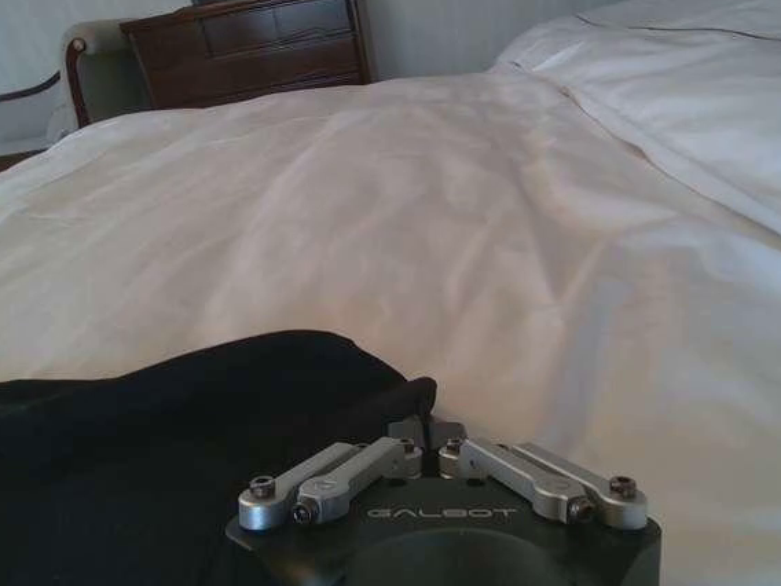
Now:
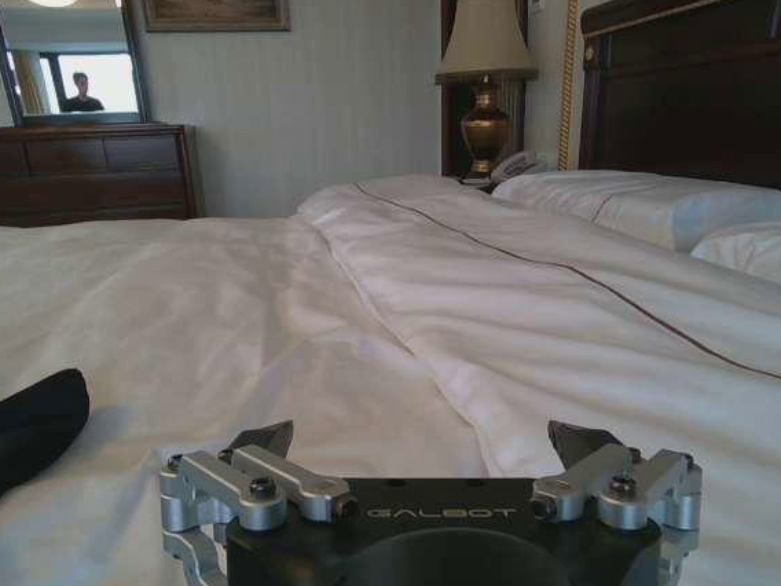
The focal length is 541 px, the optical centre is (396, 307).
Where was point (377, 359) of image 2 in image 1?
[758, 281]
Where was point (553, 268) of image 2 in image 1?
out of view
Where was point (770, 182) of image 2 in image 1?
out of view
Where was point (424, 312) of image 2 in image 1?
out of view
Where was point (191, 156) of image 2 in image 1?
[362, 15]
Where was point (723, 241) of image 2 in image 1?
out of view
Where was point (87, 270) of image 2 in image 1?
[274, 148]
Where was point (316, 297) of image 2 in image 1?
[589, 171]
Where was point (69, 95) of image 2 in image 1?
out of view
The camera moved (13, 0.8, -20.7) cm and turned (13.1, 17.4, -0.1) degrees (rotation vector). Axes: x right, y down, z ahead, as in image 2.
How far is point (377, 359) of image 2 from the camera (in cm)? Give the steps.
Match in image 1: (758, 281)
Lens distortion: small
Corrected for the turn = (758, 281) rotated by (-13.1, -17.4, 0.1) degrees = (558, 402)
Shift in x = 558 − 377 = 181 px
Pixels from centre = 558 − 396 = 162 px
Depth = (focal length × move right − pixels from centre × move ahead) ÷ shift = (541 × 13 − 162 × (-20.7)) ÷ 181 = (7033 − (-3353.4)) ÷ 181 = 10386.4 ÷ 181 = 57.4 cm
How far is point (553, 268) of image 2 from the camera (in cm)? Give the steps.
Match in image 1: out of view, so can't triangulate
Estimated depth ≈ 53.4 cm
